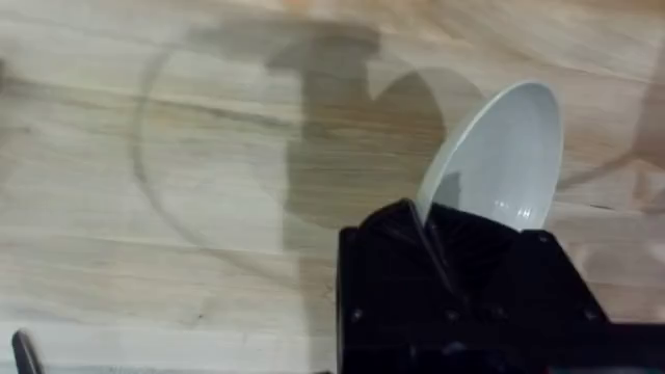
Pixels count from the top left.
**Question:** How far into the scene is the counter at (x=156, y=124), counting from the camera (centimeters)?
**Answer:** Somewhere near 35.1 cm.

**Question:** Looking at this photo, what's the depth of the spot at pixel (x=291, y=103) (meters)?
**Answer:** Around 0.361 m.

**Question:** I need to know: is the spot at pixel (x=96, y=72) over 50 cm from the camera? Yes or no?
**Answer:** no

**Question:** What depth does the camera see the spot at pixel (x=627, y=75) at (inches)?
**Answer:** The depth is 15.5 in.

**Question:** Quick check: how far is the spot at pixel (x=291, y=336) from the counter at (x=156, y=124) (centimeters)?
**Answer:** Roughly 26.1 cm.

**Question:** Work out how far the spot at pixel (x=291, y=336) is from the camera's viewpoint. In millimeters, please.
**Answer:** 418 mm, roughly.

